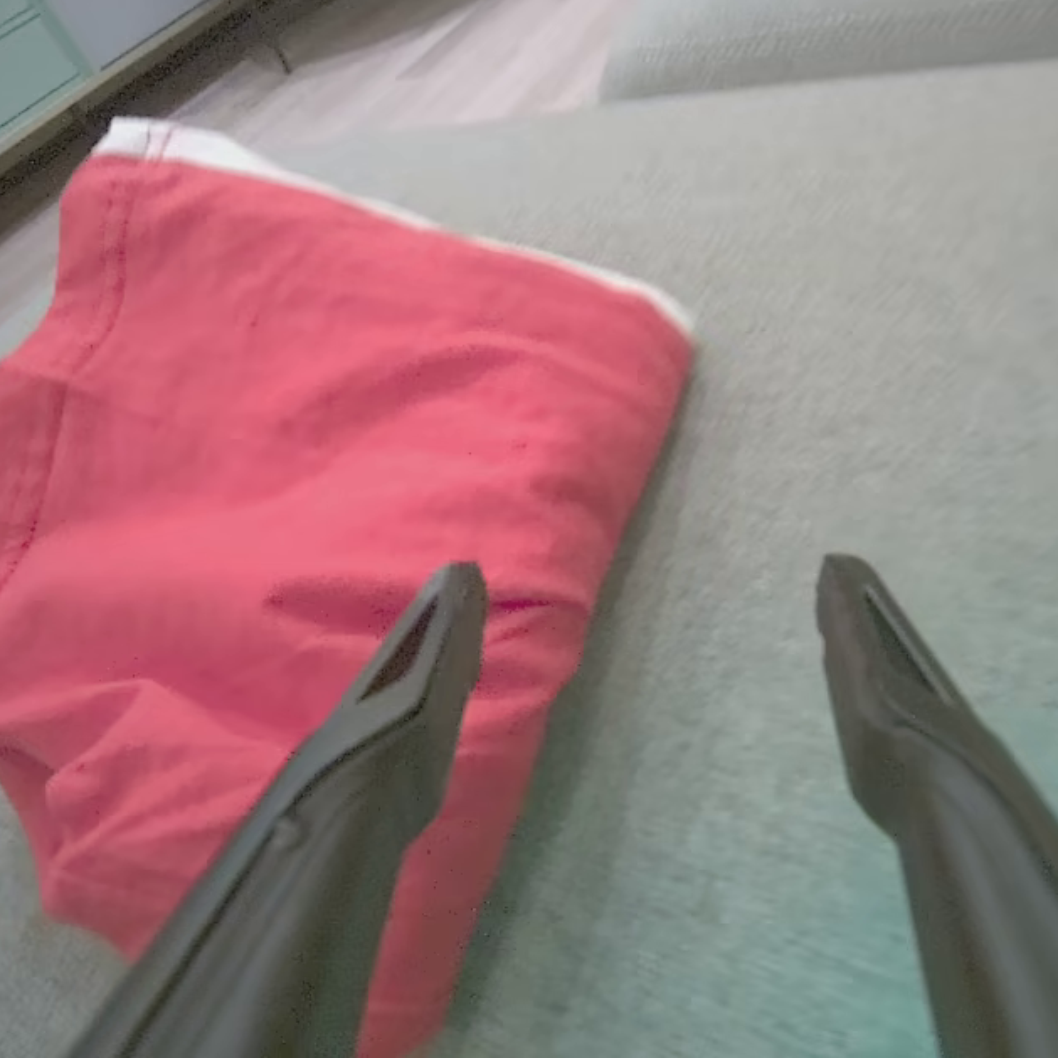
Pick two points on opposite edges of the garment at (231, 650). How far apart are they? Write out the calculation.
True size: about 14.7 cm
Opposite edges: (119, 946), (399, 214)
Size in pixels = sqrt((399 - 119)^2 + (946 - 214)^2) = 784 px
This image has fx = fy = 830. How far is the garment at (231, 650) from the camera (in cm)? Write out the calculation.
Depth = focal length * true size / size in pixels = 830 * 14.7 / 784 = 15.6 cm
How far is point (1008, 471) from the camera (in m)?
0.158
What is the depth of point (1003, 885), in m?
0.066
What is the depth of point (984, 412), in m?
0.169
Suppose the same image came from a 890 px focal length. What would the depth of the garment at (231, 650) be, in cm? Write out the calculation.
Depth = focal length * true size / size in pixels = 890 * 14.7 / 784 = 16.7 cm
